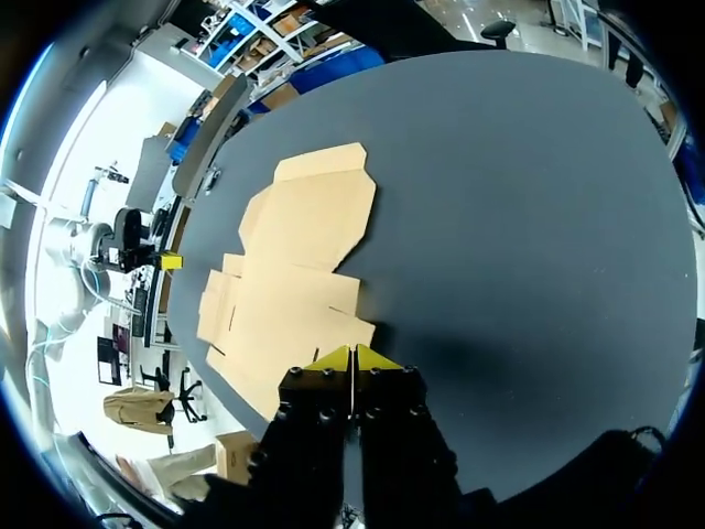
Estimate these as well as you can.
Nearer to camera: pixel x=461, y=417, or pixel x=279, y=324? Pixel x=461, y=417.
From the camera's viewpoint, is pixel x=255, y=79 closer in than pixel x=378, y=208? Answer yes or no. No.
Say which is more distant from the camera: pixel x=231, y=267 or pixel x=253, y=392. Pixel x=231, y=267.
Looking at this photo, what's the depth of pixel x=163, y=240? 103.1 centimeters.
